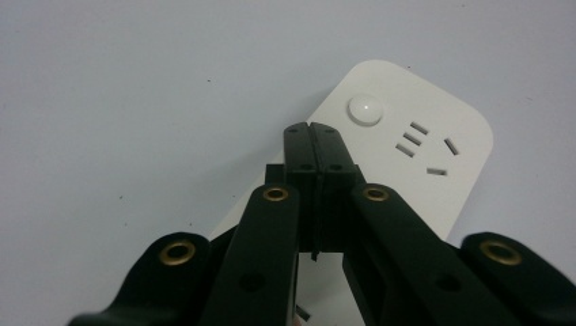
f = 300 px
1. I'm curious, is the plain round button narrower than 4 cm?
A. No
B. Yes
B
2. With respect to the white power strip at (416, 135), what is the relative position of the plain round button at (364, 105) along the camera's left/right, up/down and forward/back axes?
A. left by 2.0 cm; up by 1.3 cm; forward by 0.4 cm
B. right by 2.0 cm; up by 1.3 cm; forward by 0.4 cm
A
